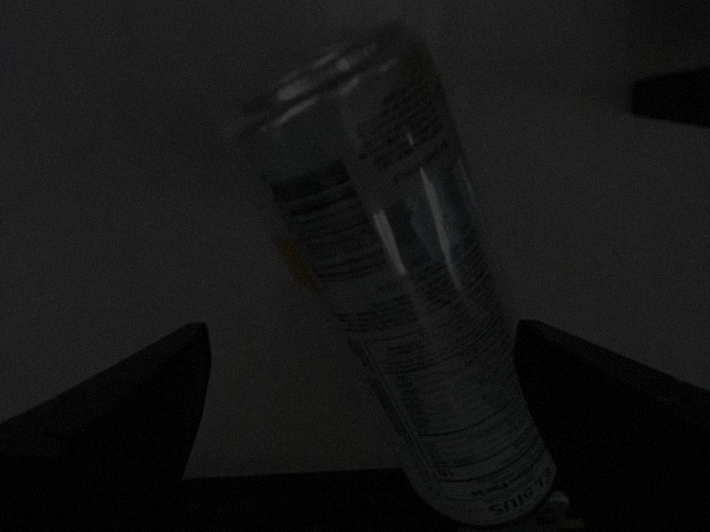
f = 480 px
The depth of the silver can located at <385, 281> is 12.5 centimetres.
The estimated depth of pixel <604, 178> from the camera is 17.8 centimetres.
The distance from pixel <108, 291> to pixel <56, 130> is 5.6 centimetres.
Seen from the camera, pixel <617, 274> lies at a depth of 19.6 centimetres.
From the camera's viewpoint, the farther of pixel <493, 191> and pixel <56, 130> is pixel <493, 191>.
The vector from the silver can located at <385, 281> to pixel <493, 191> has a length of 7.0 centimetres.
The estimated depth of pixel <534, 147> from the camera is 16.9 centimetres.
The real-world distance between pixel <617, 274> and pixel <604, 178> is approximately 4.2 centimetres.
